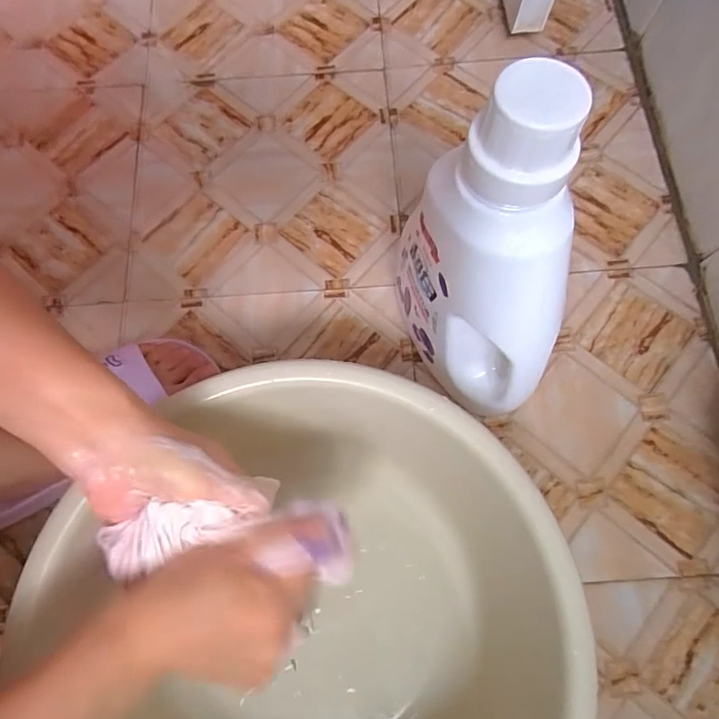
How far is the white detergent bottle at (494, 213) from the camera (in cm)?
35.5
